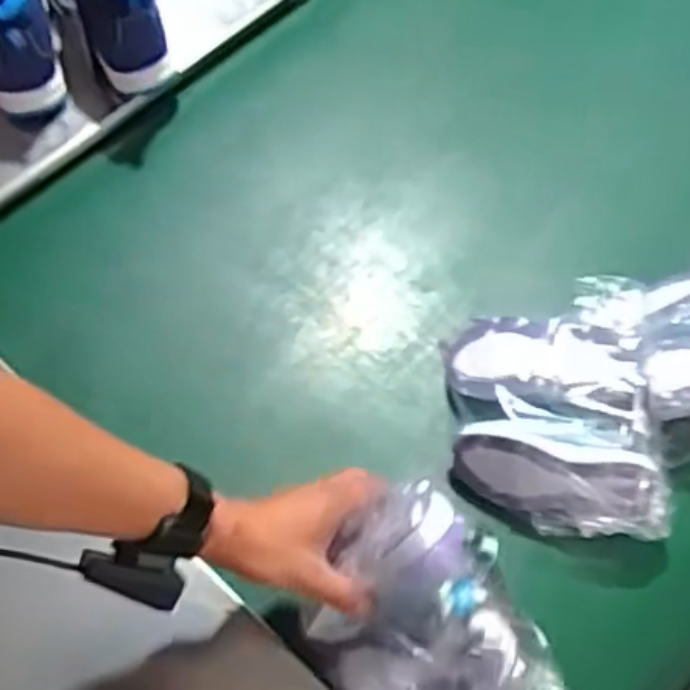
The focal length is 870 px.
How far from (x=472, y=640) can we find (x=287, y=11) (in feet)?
2.56

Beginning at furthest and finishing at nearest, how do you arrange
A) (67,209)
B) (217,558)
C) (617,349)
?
(67,209), (617,349), (217,558)

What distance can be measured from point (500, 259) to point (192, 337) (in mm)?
320

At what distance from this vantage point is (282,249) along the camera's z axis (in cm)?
91.0

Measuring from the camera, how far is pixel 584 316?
76.4 cm

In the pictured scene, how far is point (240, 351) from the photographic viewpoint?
85.4 centimetres

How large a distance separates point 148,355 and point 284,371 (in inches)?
5.10

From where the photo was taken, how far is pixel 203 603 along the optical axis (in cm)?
70.4

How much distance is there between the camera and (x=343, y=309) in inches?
34.45

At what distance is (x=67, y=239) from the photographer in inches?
35.18

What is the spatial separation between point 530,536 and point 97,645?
1.253 feet

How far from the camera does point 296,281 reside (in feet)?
2.92

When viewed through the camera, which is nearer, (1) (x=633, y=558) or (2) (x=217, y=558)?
(2) (x=217, y=558)

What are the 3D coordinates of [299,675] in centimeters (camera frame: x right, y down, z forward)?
(-4.0, 29.6, 75.5)

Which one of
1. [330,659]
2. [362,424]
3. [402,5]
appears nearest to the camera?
[330,659]

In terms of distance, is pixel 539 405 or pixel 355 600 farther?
pixel 539 405

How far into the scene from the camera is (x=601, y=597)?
73.8 cm

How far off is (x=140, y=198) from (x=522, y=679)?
0.62m

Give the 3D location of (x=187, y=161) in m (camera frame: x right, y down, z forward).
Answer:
(-0.168, -0.194, 0.968)

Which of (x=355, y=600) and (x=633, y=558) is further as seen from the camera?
(x=633, y=558)

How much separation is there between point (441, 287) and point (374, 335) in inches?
3.51

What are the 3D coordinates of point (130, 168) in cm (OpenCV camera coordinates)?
(-22.6, -18.3, 95.4)

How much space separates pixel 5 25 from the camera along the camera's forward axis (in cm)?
86.8
